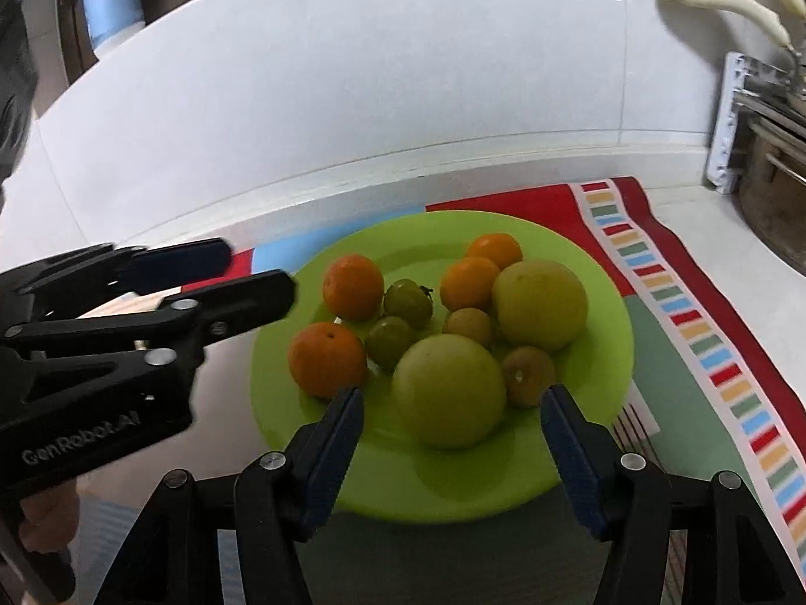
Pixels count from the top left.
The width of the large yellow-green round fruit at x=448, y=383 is 1.8 in.
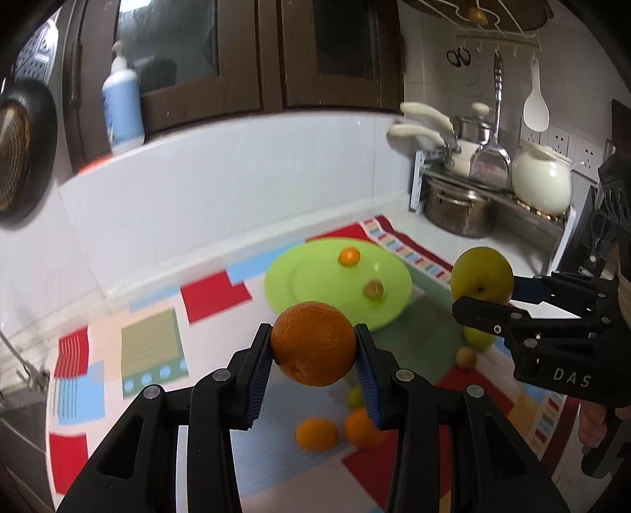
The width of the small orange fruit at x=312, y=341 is 1.5 in.
